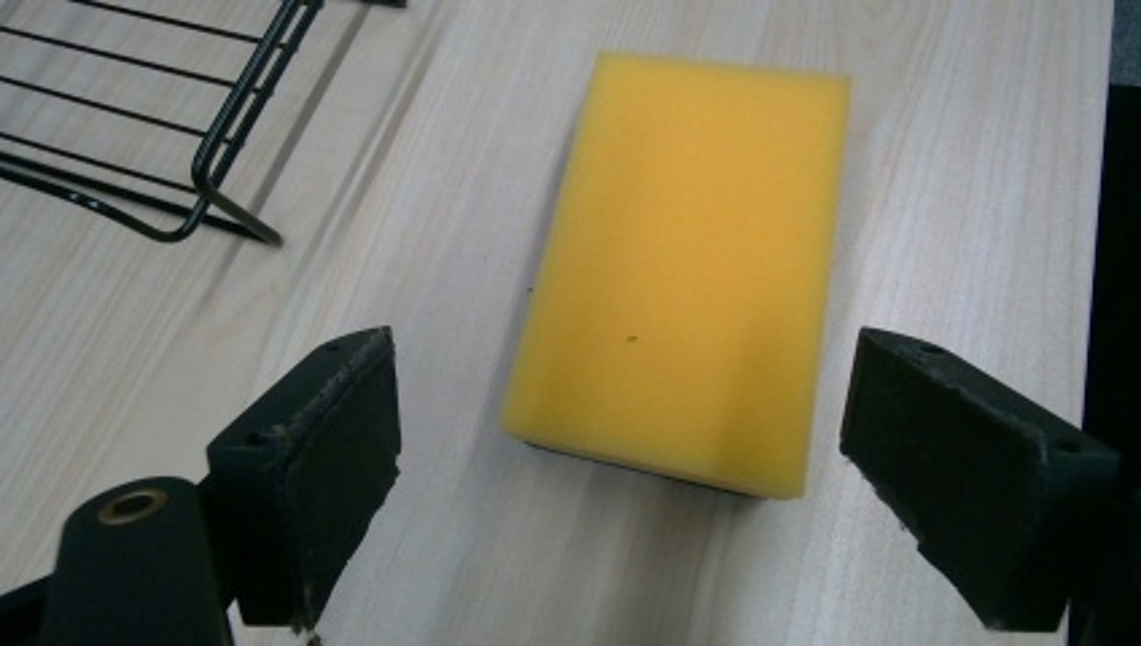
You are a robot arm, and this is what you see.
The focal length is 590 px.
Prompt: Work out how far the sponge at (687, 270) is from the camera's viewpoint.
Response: 141 mm

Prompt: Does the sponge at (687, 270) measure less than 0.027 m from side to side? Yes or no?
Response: No

